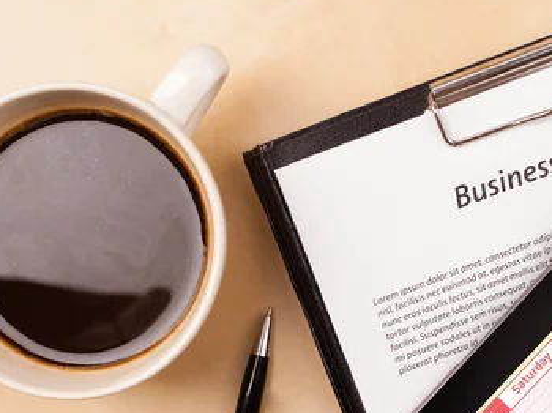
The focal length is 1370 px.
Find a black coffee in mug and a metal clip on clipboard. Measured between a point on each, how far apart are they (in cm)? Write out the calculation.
Black coffee in mug: pixel (81, 237), depth: about 48.2 cm
Metal clip on clipboard: pixel (537, 63), depth: about 50.8 cm
Gap across the image: about 17.6 cm
Depth gap = 50.8 - 48.2 = 2.6 cm
Straight-line distance = sqrt(gap across the image^2 + depth gap^2) = sqrt(17.6^2 + 2.6^2) = 17.8 cm
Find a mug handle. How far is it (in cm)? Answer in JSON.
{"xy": [191, 85], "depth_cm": 45.2}
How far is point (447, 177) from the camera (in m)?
0.511
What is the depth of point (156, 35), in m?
0.520
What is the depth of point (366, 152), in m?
0.509
